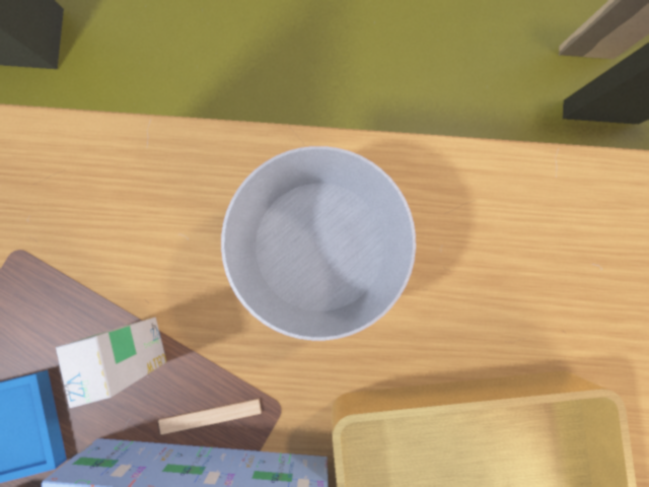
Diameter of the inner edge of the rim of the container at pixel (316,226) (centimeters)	12.1 centimetres
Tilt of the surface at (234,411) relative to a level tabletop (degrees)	1 degree
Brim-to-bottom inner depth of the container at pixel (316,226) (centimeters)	7.2 centimetres
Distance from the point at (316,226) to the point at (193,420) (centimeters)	18.6 centimetres
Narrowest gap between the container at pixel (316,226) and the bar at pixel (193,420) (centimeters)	7.8 centimetres
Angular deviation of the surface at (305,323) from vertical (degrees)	7 degrees
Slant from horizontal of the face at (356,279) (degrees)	0 degrees
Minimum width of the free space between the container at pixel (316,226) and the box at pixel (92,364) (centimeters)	8.5 centimetres
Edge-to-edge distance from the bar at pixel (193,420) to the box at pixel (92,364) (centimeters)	4.3 centimetres
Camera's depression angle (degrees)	87 degrees
